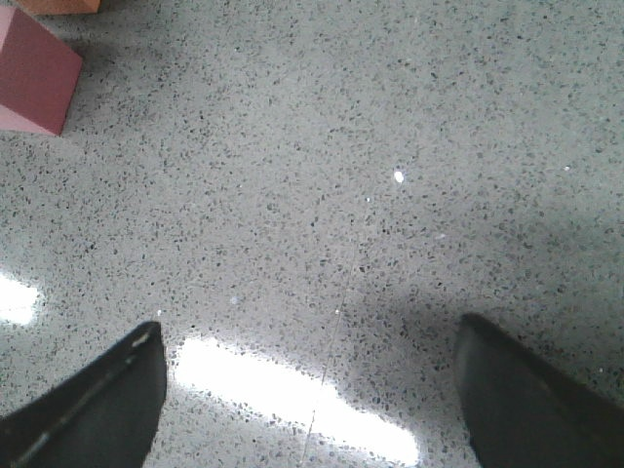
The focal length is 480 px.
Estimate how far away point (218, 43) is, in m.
0.320
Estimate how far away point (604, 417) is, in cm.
7.3
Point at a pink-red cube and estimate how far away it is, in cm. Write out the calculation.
Location: (34, 73)
Opposite edges: (40, 25), (40, 132)
Span in pixels = 132 − 25 = 107 px
Actual span ≈ 6.7 cm
Depth = focal length × actual span / span in pixels = 480 × 6.7 / 107 = 30.1 cm
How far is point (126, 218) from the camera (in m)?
0.306
